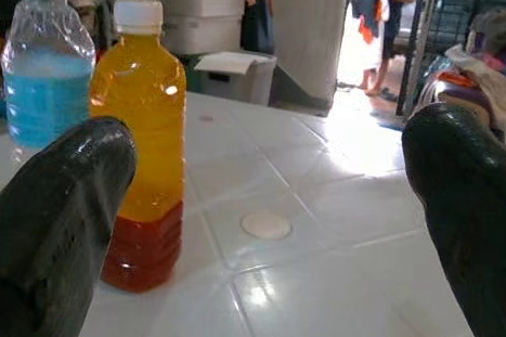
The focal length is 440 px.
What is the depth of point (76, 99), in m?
0.296
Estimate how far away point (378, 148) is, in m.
0.633
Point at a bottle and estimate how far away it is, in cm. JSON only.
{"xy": [138, 82], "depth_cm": 26.1}
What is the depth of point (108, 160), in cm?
8.5
